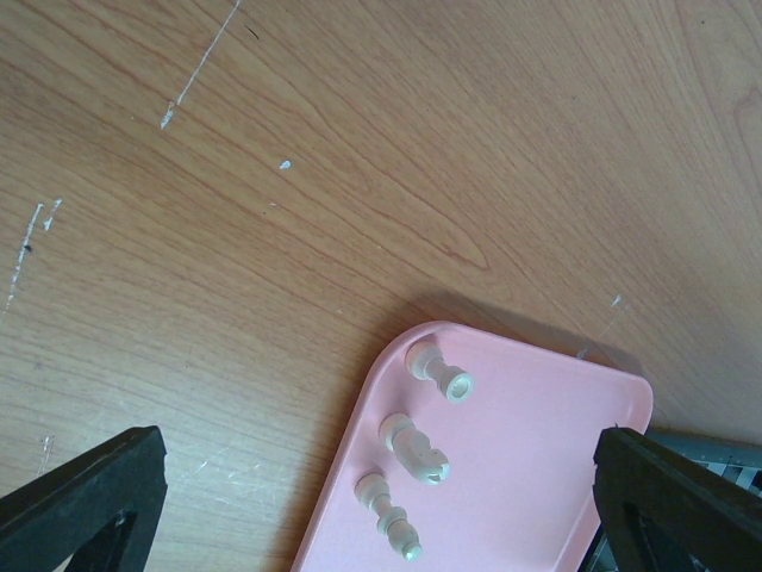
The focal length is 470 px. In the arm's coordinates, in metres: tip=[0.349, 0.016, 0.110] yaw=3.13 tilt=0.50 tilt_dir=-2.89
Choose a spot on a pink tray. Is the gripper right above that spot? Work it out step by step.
Pink tray: pixel (514, 507)
Going straight down, the gripper lands at: (260, 310)
Error right in the image ≈ 0.146 m
Error up in the image ≈ -0.153 m
Image right, in the arm's axes = (cos(yaw), sin(yaw)) = (cos(3.13), sin(3.13)) = (-1.000, 0.012)
Image up, in the arm's axes = (-sin(yaw), cos(yaw)) = (-0.012, -1.000)
Move = error right · image right + error up · image up = 0.146 · (-1.000, 0.012) + (-0.153) · (-0.012, -1.000) = (-0.144, 0.155) m
Target = tip + move = (0.349, 0.016) + (-0.144, 0.155) = (0.205, 0.171) m
Length of the move = √((-0.144)² + 0.155²) = 0.212 m
Lined up (within 0.02 m)? 0.212 ≥ 0.02, so no
